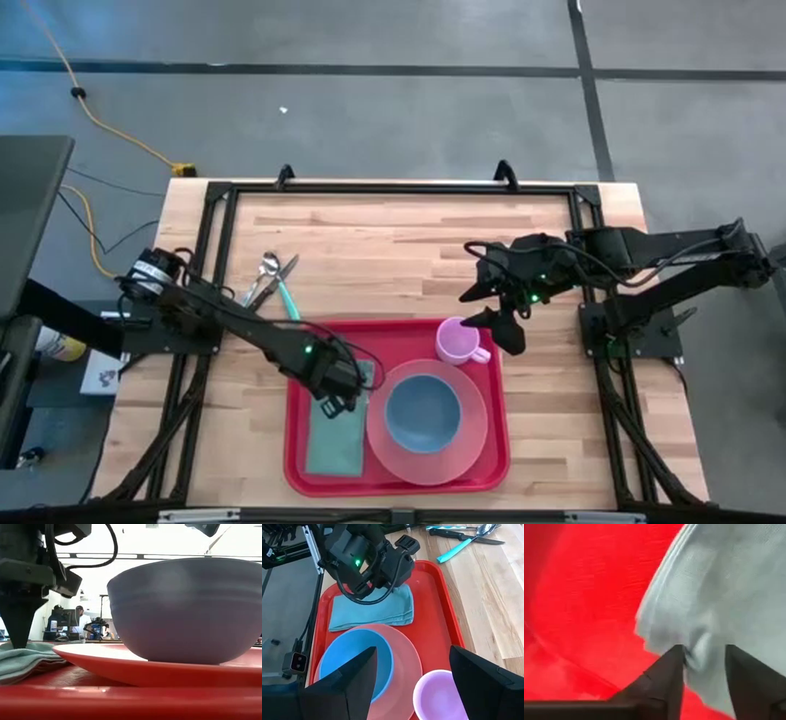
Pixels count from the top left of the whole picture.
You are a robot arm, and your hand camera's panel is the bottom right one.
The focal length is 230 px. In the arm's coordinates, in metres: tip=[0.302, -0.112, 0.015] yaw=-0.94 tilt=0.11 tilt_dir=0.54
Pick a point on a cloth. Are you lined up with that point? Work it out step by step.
Cloth: pixel (704, 654)
Spot straight below the gripper: (706, 652)
Gap right in the image ≈ -0.001 m
Gap up in the image ≈ -0.001 m
Image right, in the arm's axes = (cos(yaw), sin(yaw)) = (cos(-0.94), sin(-0.94)) = (0.590, -0.808)
Image up, in the arm's axes = (-sin(yaw), cos(yaw)) = (0.808, 0.590)
Move = gap right · image right + gap up · image up = -0.001 · (0.590, -0.808) + (-0.001) · (0.808, 0.590) = (-0.001, 0.000) m
Target = tip + move = (0.302, -0.112) + (-0.001, 0.000) = (0.301, -0.112) m
Distance to move = √((-0.001)² + 0.000²) = 0.001 m
Lined up (within 0.02 m)? 0.001 < 0.02, so yes
